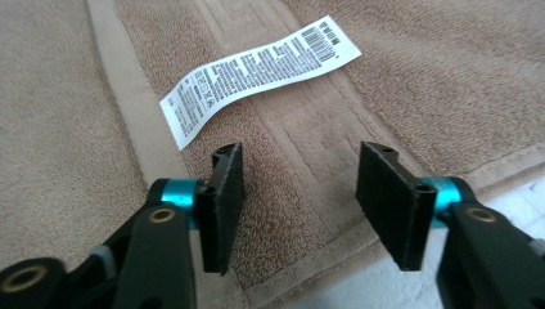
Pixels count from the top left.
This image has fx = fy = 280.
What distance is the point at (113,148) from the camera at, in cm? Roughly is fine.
Around 15 cm
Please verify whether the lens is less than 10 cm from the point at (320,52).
No
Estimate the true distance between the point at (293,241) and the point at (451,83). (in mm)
Around 121 mm
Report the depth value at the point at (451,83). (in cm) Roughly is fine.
Around 15 cm
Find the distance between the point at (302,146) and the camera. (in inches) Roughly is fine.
Around 5 in
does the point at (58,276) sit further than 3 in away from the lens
No
